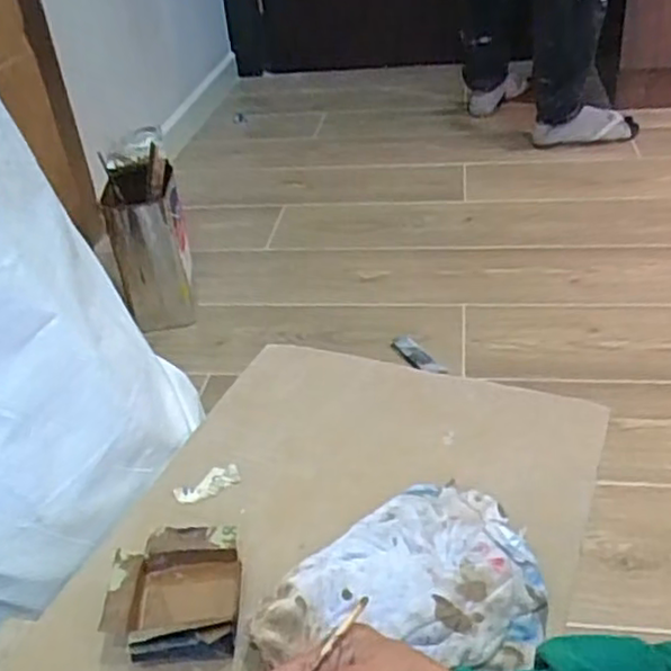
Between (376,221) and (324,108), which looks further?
(324,108)

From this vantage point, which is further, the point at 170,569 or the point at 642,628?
the point at 642,628

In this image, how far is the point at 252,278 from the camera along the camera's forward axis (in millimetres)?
1427

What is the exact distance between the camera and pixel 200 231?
1.59 metres

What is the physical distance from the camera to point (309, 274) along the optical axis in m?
1.41

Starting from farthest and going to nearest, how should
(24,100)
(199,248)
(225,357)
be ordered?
(199,248) > (225,357) > (24,100)

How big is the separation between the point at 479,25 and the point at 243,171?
854mm

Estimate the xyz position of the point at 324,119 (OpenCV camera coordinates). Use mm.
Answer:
(-30, -601, 2118)

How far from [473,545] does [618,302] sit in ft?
3.06

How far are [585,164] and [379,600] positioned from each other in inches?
61.68

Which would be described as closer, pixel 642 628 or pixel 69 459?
pixel 69 459

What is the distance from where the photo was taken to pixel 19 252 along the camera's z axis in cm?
56.0

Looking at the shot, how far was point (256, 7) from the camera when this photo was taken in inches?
82.62

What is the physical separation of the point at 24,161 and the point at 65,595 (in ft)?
1.16

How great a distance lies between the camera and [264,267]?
1.44m

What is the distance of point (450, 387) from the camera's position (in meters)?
0.62

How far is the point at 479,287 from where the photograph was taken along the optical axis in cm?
136.3

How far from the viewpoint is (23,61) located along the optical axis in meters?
1.06

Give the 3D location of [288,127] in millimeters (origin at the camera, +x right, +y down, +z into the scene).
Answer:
(-127, -565, 2064)

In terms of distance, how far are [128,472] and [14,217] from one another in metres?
0.22

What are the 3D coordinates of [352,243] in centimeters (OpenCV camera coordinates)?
(3.5, -18.3, 152.2)

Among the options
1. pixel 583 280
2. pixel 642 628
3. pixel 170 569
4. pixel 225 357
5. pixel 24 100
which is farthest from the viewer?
pixel 583 280

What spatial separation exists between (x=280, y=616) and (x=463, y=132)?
1.77 m
